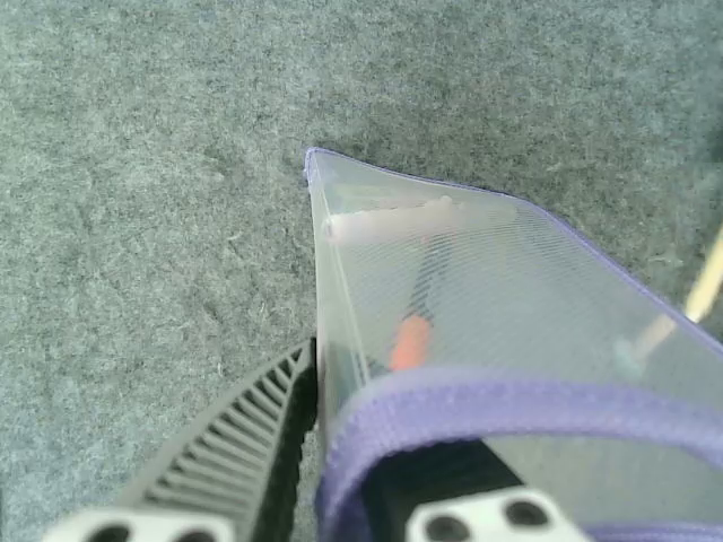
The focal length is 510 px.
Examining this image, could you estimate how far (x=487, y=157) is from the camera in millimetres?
285

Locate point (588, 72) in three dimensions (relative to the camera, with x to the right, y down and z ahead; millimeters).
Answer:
(129, -113, 290)

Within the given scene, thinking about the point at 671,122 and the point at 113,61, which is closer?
the point at 113,61

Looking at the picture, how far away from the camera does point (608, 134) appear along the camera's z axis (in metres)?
0.292

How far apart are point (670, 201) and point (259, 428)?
0.950 feet

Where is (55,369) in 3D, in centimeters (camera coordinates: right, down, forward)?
(-15.7, 5.0, 26.4)

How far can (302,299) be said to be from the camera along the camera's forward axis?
276 millimetres

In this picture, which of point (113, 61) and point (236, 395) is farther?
point (113, 61)

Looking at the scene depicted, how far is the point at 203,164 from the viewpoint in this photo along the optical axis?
0.884 feet

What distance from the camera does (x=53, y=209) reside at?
0.262 m

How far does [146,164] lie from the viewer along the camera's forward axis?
267mm

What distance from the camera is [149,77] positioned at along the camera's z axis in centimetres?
26.6

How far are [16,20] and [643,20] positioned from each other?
0.340 m

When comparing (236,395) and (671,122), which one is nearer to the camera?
(236,395)

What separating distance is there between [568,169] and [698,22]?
0.119m

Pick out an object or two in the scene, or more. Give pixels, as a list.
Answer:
- orange-and-dark pen (417, 328)

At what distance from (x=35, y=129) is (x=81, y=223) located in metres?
0.053

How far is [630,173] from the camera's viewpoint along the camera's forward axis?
29.3 cm
